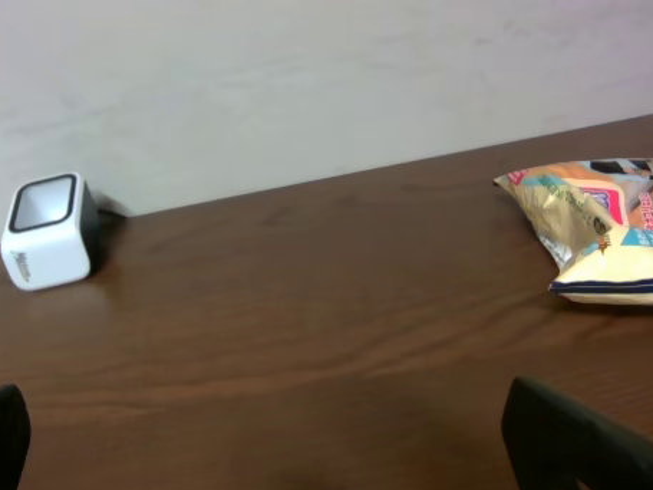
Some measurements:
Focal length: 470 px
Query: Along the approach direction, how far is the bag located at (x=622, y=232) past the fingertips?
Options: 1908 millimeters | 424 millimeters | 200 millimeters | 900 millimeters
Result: 200 millimeters
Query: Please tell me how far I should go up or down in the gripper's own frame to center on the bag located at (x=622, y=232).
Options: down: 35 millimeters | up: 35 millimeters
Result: down: 35 millimeters
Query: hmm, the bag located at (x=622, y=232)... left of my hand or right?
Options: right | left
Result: right
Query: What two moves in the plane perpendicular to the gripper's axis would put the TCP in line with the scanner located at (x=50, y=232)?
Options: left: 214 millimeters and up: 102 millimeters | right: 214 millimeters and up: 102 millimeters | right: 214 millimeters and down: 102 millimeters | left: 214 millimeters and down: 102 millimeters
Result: left: 214 millimeters and down: 102 millimeters
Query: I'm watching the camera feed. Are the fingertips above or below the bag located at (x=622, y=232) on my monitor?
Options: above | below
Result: below
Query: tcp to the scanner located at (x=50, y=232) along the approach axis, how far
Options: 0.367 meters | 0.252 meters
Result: 0.367 meters
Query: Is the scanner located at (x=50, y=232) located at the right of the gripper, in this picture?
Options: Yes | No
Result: No
